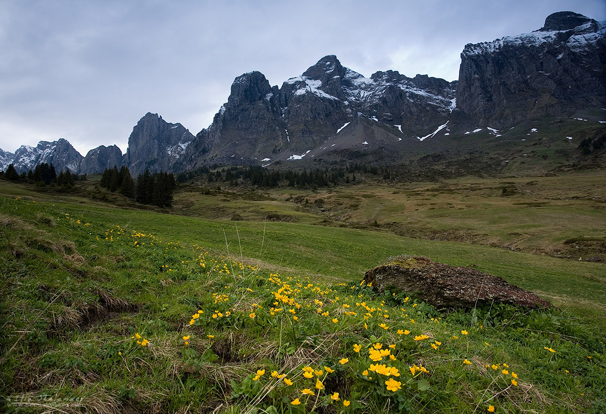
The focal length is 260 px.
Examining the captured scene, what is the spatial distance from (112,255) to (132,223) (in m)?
18.4

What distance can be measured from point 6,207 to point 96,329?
9.51m

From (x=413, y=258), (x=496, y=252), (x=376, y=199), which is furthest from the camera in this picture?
(x=376, y=199)

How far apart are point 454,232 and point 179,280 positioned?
150 ft

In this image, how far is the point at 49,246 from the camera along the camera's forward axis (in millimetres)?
6609

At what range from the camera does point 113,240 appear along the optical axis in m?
9.88

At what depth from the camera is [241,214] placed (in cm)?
5275

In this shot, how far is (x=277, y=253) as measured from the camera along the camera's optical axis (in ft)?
69.3

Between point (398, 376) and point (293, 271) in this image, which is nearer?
point (398, 376)

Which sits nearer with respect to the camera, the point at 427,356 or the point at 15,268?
the point at 427,356

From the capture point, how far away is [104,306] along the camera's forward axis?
490 centimetres

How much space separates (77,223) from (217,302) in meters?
9.94

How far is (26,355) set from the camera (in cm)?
302

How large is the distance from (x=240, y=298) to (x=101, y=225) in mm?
11444

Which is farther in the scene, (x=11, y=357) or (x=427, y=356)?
(x=427, y=356)

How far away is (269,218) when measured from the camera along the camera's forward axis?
50219 mm

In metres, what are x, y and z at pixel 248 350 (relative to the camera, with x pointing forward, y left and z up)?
(3.69, 0.77, -2.02)

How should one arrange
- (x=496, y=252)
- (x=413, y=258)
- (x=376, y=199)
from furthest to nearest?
(x=376, y=199)
(x=496, y=252)
(x=413, y=258)

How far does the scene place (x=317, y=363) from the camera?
3383 mm

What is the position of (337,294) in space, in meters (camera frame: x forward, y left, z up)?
(7.46, -0.97, -2.49)

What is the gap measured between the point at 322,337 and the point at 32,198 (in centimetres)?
4345

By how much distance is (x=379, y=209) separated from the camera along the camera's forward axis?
64.4 meters

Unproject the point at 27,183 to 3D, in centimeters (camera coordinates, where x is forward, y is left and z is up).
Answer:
(6372, 6721, 572)
